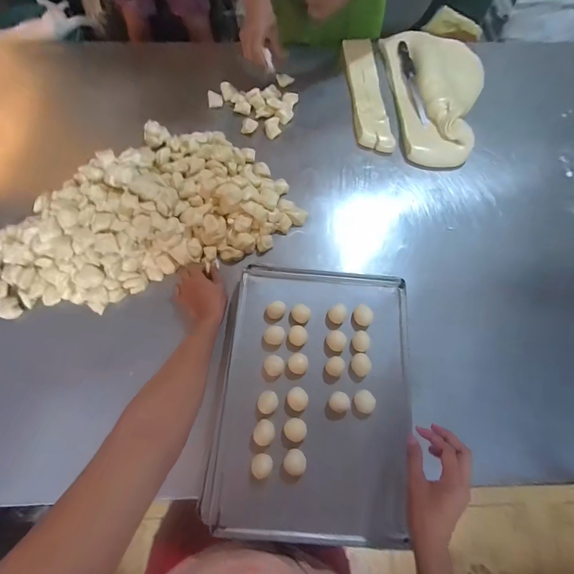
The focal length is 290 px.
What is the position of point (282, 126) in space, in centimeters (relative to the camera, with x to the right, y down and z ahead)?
(-1.1, -43.9, 78.8)

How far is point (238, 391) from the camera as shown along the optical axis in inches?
20.77

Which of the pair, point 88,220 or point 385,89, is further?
point 385,89

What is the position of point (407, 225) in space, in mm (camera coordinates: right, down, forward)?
(306, -156, 729)

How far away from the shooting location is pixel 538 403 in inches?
24.25

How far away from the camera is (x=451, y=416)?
677 mm

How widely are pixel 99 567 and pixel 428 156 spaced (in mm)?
925

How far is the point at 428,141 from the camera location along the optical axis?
2.445ft

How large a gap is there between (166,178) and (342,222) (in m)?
0.430

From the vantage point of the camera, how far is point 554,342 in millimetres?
642

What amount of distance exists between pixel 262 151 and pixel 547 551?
195.7 centimetres

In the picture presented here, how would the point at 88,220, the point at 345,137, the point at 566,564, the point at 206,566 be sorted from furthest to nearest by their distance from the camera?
the point at 566,564 → the point at 345,137 → the point at 88,220 → the point at 206,566

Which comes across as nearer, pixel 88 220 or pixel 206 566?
pixel 206 566

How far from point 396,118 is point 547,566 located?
1908 mm

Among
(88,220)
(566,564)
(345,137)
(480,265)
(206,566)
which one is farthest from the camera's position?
(566,564)

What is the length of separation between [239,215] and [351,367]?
1.293 ft

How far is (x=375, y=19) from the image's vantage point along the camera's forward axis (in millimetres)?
839

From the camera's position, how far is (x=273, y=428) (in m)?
0.503

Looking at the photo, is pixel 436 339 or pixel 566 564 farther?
pixel 566 564

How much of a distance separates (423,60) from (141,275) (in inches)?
37.50

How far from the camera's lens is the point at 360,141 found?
77.6 centimetres

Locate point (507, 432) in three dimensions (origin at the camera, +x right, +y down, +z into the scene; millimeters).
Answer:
(477, 314, 624)

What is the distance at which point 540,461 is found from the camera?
1.919 feet
